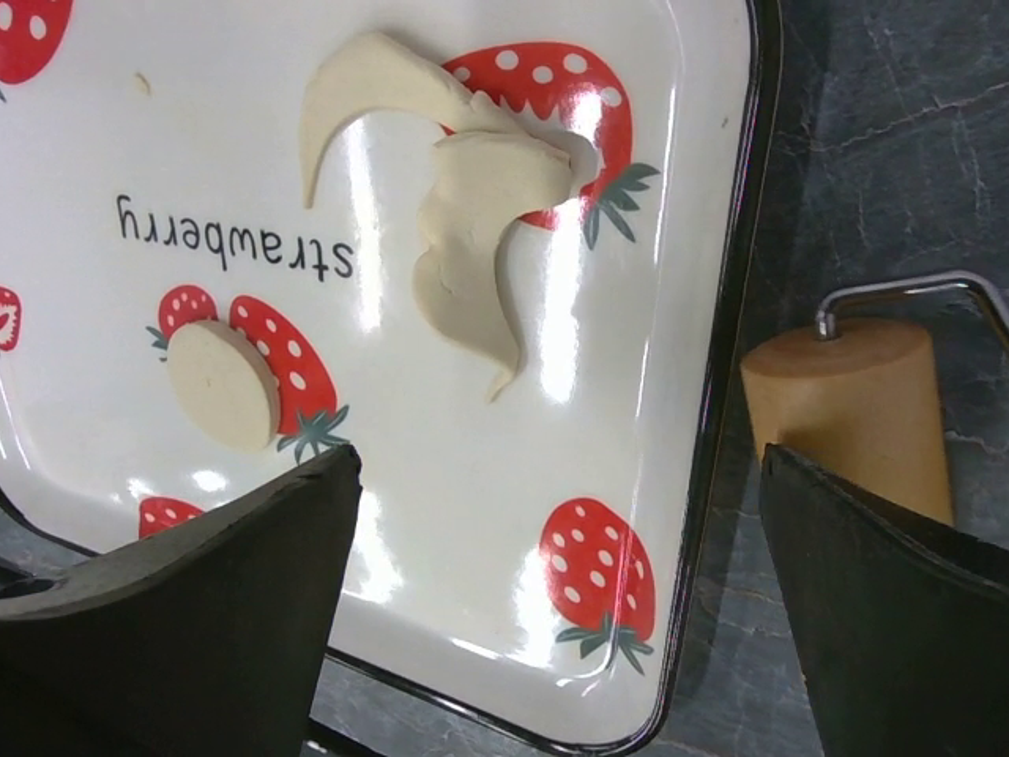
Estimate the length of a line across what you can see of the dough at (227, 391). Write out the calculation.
Actual span ≈ 5.4 cm
Edges: (183, 325), (265, 447)
Apparent span = √((265 - 183)² + (447 - 325)²) = 147 px
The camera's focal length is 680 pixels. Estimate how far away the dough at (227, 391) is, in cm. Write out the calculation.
Distance from the camera = focal length · actual span / apparent span = 680 · 5.4 / 147 = 25.0 cm
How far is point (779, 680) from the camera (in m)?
0.214
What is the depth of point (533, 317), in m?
0.197
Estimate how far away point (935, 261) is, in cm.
15.7
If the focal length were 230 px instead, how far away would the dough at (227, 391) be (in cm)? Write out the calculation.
Distance from the camera = focal length · actual span / apparent span = 230 · 5.4 / 147 = 8.4 cm
